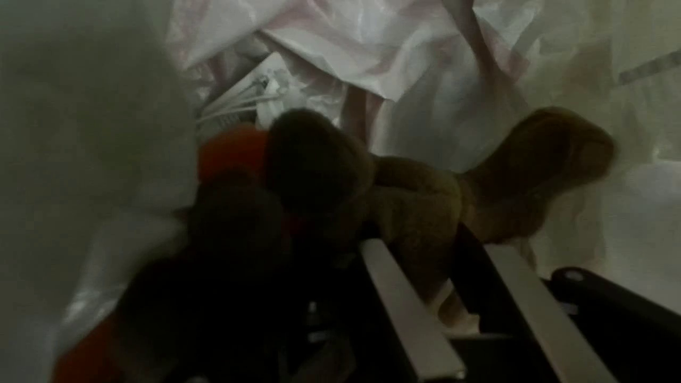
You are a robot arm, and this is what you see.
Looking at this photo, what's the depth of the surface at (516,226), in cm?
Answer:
~14.6 cm.
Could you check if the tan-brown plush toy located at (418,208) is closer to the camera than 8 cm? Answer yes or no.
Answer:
No.
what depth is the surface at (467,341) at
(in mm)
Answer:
~93 mm.
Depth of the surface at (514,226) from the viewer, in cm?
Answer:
~14.6 cm.
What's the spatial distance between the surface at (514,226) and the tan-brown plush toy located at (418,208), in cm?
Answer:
~4.3 cm.
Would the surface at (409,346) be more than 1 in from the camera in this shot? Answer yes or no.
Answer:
Yes.
